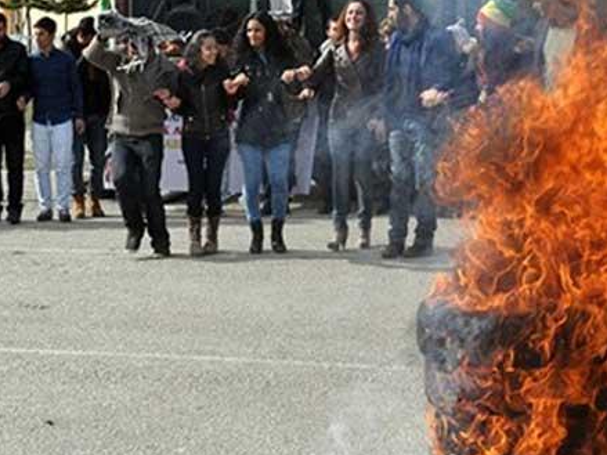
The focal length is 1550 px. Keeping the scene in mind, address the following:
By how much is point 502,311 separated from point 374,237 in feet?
26.8

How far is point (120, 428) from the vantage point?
6627 millimetres

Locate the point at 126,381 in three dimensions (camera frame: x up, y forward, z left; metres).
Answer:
(-0.74, 7.50, 0.86)

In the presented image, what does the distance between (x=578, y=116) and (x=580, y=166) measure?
0.16 m

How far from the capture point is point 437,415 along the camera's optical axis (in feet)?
15.8

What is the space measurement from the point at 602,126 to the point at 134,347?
412 centimetres

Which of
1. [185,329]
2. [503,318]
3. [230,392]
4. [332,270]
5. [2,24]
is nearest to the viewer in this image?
[503,318]

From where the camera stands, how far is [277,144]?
1167 cm

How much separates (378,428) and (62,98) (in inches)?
312

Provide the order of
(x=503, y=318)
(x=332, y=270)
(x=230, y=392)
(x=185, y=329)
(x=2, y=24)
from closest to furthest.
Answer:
(x=503, y=318), (x=230, y=392), (x=185, y=329), (x=332, y=270), (x=2, y=24)

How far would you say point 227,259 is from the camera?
11.5 m

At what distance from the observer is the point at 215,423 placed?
6.68m

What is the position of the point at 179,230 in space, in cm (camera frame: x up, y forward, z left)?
(-2, 1338, 108)

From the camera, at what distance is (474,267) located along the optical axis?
15.2ft

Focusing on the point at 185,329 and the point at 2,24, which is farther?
the point at 2,24

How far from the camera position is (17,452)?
6.27 metres

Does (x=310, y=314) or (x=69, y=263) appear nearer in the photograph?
(x=310, y=314)

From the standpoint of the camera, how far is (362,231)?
1196cm

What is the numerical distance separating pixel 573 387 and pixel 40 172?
9845 mm

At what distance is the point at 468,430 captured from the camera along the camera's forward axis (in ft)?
15.3

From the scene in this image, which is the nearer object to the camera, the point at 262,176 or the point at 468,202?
the point at 468,202

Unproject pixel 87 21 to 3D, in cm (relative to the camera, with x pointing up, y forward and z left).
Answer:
(193, 1452, 202)

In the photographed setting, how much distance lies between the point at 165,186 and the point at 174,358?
24.0 ft
